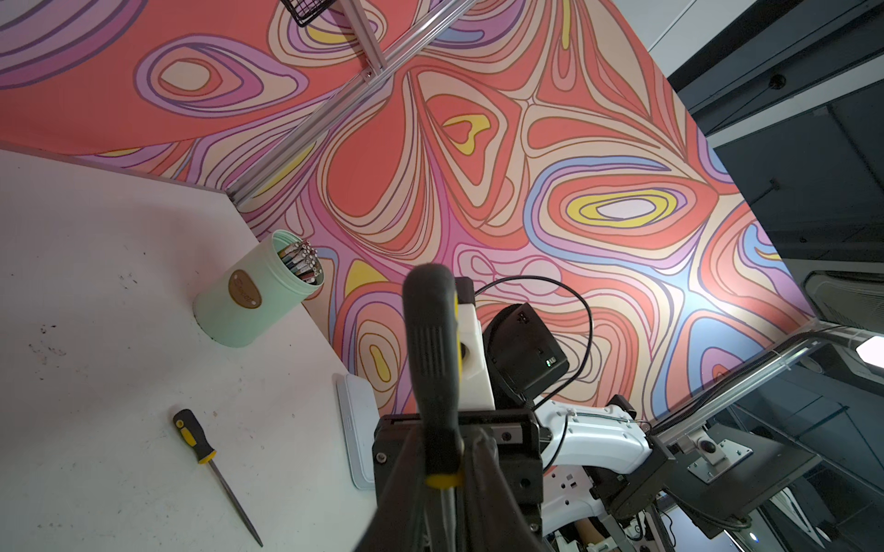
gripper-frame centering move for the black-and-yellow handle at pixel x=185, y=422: left by 11.4 inches, down by 8.2 inches
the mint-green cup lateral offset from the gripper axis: left by 10.9 inches
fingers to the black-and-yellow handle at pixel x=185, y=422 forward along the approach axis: 6.9 inches
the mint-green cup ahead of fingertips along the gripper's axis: 12.4 inches
